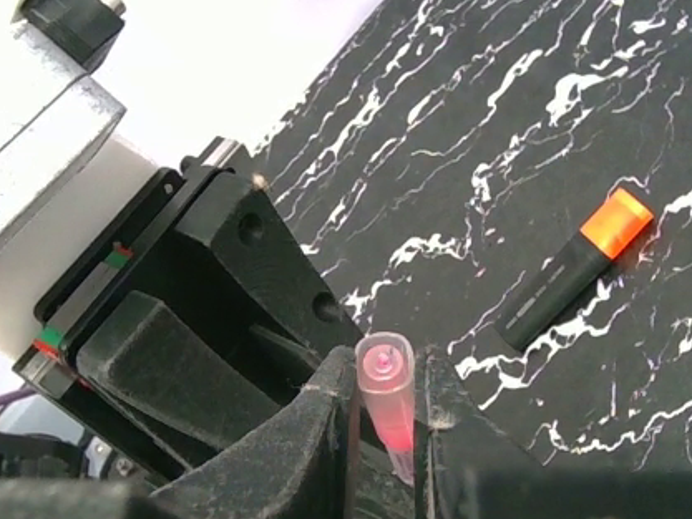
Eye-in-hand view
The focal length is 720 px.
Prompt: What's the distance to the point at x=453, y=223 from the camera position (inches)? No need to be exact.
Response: 19 in.

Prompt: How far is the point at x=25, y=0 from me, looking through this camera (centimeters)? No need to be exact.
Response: 15 cm.

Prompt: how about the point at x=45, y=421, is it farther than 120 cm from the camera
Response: No.

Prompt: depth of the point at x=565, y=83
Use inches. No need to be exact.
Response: 18 in.

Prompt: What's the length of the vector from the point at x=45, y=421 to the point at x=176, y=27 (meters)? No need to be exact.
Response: 0.34 m.

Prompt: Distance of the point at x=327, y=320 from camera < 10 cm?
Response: No.

